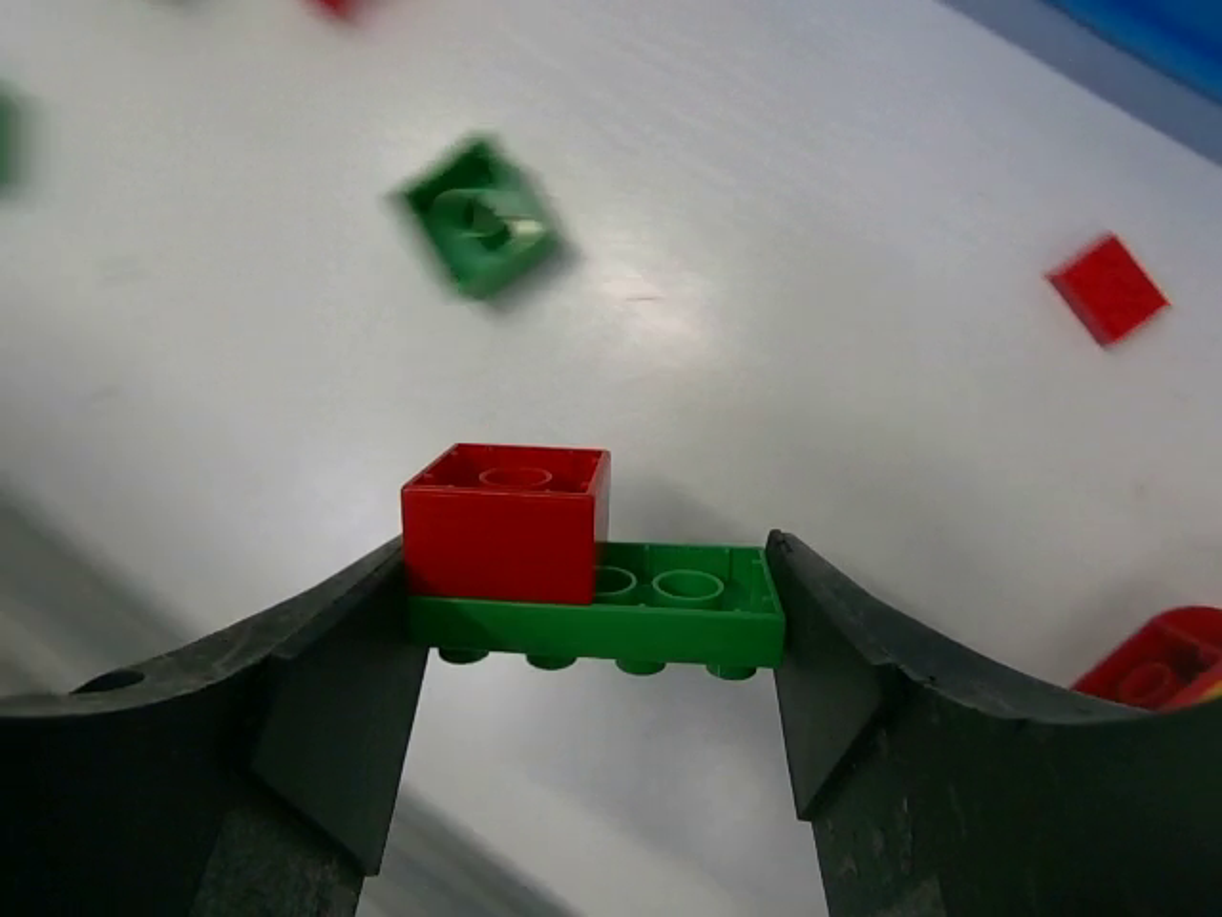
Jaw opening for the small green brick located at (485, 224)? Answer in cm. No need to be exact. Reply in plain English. The physical width of the small green brick located at (485, 224) comes out to 3 cm.
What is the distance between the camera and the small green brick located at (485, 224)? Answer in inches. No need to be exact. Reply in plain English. The camera sees the small green brick located at (485, 224) at a depth of 8 in.
